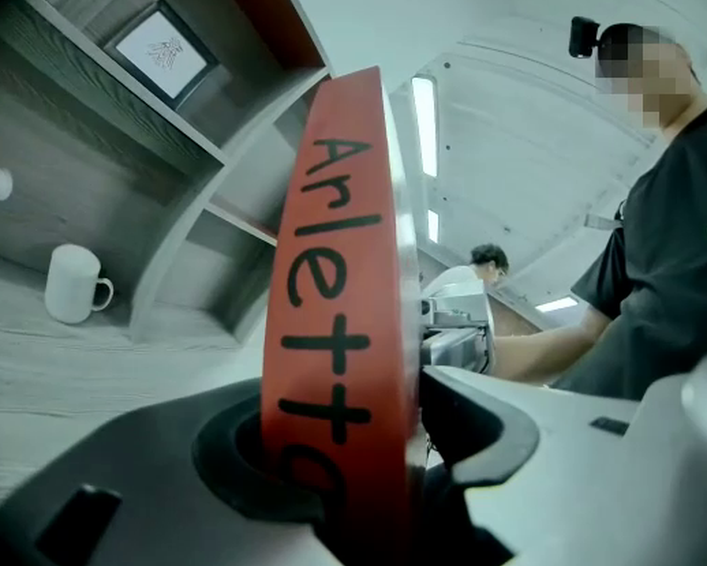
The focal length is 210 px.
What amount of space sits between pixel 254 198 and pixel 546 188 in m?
2.678

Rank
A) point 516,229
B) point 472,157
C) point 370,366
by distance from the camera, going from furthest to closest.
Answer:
1. point 516,229
2. point 472,157
3. point 370,366

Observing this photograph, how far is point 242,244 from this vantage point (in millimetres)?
489

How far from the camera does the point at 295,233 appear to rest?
0.265ft

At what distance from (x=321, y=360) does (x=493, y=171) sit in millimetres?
2817

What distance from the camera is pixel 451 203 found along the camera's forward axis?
3053 millimetres

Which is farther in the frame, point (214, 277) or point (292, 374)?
point (214, 277)

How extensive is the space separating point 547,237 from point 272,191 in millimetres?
3281

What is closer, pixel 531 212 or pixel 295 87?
pixel 295 87

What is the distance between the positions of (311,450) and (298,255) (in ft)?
0.225

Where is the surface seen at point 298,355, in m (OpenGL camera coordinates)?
(-0.018, -0.024, -0.066)

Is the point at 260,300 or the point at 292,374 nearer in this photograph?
the point at 292,374

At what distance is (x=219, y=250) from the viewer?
0.450 meters

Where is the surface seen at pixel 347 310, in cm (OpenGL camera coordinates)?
(-0.2, -0.9, -6.7)

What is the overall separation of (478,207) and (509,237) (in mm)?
732

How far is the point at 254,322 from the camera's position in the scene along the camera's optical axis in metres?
0.502

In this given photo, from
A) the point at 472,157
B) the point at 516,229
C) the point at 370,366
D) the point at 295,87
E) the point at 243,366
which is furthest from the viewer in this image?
the point at 516,229

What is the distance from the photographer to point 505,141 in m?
1.460

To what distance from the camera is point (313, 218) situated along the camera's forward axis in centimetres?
8.1

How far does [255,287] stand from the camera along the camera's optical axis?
516mm

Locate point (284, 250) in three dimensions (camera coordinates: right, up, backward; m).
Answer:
(-0.027, 0.013, -0.080)

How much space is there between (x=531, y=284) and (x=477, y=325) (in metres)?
4.333

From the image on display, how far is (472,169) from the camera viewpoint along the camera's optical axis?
2116 millimetres
